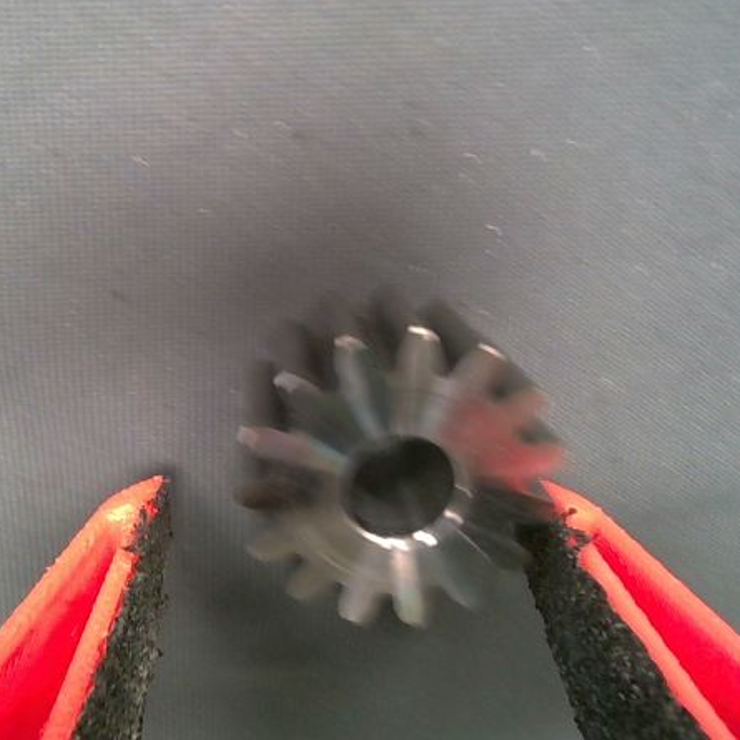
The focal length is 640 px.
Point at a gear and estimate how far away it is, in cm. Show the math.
Location: (433, 508)
Edges: (259, 488), (559, 461)
Size in pixels = sqrt((559 - 259)^2 + (488 - 461)^2) = 301 px
Physical size: about 4.0 cm
Distance from the camera = focal length * physical size / size in pixels = 640 * 4.0 / 301 = 8.5 cm
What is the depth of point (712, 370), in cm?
10.3
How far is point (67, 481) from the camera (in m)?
0.106
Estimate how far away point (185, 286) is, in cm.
9.7
